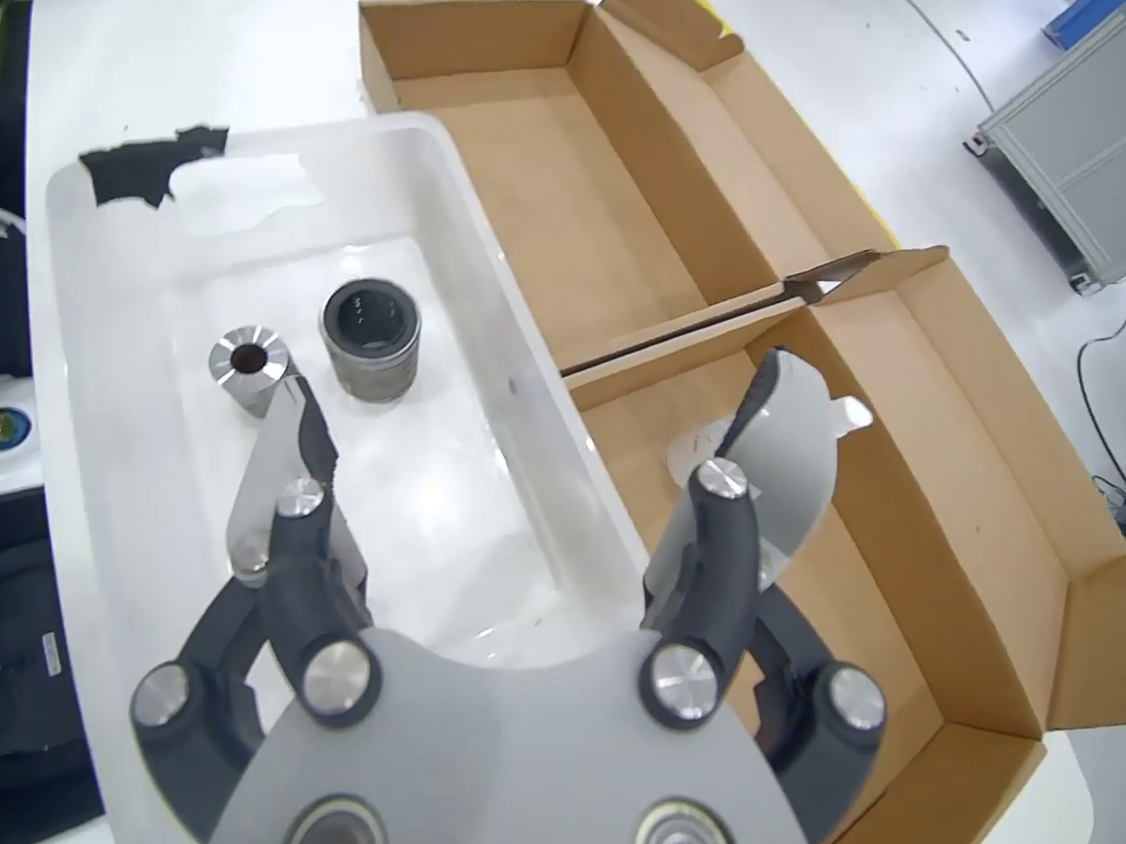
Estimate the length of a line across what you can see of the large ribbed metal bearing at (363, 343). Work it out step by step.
Physical span ≈ 4.7 cm
Edges: (329, 355), (421, 324)
Apparent span = √((421 - 329)² + (355 - 324)²) = 97 px
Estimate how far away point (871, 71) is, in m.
2.125
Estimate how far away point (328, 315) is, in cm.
24.1
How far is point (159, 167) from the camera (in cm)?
22.3
